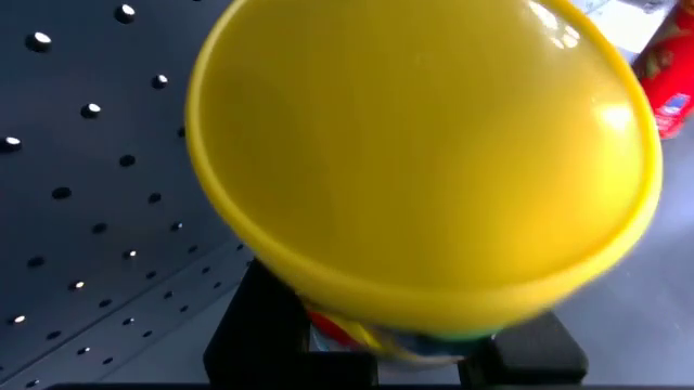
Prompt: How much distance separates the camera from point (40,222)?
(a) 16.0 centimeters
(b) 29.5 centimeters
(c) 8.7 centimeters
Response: (a)

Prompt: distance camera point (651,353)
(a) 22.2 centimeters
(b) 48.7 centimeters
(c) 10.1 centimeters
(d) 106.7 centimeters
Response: (a)

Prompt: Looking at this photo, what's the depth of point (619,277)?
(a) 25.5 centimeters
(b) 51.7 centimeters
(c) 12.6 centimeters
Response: (a)

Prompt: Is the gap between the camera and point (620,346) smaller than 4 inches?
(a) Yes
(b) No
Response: (b)

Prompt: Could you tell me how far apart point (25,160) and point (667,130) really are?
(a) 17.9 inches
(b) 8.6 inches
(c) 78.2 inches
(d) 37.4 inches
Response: (a)

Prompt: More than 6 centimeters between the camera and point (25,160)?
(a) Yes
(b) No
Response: (a)

